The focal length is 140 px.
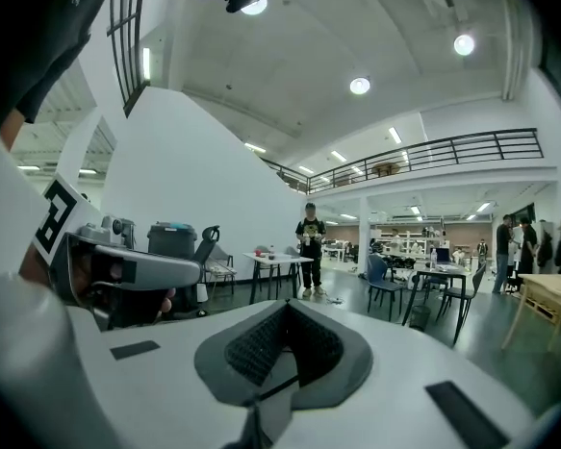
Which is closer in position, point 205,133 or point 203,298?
point 203,298

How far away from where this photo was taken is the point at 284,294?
240.4 centimetres

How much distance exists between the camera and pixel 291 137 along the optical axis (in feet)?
20.163

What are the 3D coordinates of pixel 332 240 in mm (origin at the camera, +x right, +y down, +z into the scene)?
(2812, 882, 7556)

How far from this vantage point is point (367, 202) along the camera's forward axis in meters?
3.789

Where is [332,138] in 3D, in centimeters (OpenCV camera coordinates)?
(199.1, -335.0, 502.0)

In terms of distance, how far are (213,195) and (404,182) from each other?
4.383 m

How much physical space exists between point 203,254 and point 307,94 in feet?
18.918

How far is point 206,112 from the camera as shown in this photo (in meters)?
2.259

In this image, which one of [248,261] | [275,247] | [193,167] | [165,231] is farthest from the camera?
[275,247]

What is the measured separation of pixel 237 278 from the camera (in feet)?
8.524

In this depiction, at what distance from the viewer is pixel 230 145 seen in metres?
2.578

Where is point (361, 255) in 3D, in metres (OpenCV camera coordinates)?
(2.246, 0.852, 3.664)

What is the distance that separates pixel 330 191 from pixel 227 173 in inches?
137.52

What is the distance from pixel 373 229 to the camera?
381.7cm

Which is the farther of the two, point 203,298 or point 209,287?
point 209,287

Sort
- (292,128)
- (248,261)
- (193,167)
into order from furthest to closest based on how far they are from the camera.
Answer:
(292,128) → (248,261) → (193,167)

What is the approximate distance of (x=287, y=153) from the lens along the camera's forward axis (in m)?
7.154

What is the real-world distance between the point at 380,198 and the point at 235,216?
4.027 meters

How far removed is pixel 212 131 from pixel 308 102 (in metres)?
4.046

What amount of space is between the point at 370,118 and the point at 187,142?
517.4 cm

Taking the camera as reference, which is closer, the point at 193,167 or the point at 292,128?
the point at 193,167

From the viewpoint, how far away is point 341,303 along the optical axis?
198.9 centimetres
